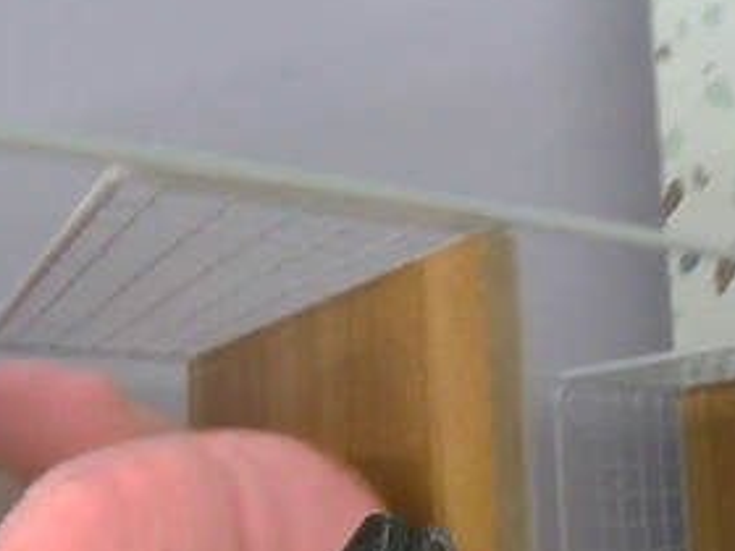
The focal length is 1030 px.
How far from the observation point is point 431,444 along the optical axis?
208mm

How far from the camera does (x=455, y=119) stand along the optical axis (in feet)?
1.65

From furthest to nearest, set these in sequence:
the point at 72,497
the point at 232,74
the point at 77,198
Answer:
the point at 232,74 → the point at 77,198 → the point at 72,497

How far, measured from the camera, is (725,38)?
488mm

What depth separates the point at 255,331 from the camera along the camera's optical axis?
0.30 meters

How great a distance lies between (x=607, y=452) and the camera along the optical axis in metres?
0.46

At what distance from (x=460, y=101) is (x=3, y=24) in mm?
206

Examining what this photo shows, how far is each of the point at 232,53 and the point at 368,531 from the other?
359 mm

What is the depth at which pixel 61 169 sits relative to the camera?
0.42 metres

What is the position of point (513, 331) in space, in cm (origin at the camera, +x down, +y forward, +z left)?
(1.1, 20.1, -2.9)

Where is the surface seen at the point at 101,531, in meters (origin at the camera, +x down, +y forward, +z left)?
(0.042, 0.168, 0.043)

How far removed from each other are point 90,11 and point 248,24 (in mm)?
67

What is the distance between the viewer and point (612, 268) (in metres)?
0.51

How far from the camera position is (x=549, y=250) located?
1.646 ft

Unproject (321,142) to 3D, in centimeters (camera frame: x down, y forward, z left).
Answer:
(-5.9, 47.1, 2.0)

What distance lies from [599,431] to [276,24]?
23.5 centimetres

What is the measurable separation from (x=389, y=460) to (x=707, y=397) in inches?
10.99

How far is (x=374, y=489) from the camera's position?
0.23 m

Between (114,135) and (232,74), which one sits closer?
(114,135)

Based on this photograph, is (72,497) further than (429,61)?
No

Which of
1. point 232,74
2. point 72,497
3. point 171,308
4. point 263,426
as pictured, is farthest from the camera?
point 232,74

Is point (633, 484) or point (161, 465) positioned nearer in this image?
point (161, 465)

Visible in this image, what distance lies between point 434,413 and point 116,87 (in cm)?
27.4
